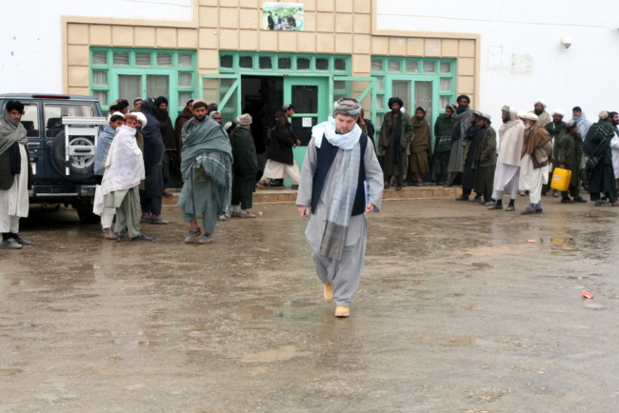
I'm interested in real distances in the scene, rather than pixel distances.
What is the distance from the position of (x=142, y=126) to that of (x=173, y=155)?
133 inches

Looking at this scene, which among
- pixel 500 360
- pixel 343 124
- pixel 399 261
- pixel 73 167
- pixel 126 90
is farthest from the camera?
pixel 126 90

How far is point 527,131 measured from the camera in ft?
42.9

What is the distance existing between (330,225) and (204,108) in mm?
3857

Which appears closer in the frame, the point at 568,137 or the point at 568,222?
the point at 568,222

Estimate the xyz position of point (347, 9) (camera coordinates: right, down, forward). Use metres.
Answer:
(0.70, -3.68, 15.70)

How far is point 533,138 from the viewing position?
42.3 ft

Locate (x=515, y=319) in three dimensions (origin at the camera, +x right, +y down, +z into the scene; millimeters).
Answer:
(1481, 810, 6023)

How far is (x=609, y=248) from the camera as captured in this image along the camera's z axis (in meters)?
9.39

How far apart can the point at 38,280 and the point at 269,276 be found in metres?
2.05

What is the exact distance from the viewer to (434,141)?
16.5 metres

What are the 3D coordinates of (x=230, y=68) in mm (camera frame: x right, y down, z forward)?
(-1421, -2507, 15172)

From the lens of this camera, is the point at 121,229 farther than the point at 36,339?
Yes

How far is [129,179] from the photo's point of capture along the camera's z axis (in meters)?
9.70

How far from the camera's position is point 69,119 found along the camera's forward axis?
33.7ft

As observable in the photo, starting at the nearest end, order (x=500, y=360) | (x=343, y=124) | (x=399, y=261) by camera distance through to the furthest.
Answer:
1. (x=500, y=360)
2. (x=343, y=124)
3. (x=399, y=261)

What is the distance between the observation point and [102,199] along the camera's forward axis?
9938mm

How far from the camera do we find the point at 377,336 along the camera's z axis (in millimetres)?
5523

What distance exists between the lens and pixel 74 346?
5207 millimetres

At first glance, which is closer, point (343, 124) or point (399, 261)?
point (343, 124)

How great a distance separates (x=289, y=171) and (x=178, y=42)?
118 inches

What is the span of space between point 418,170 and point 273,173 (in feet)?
9.95

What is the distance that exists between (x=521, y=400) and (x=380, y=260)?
173 inches
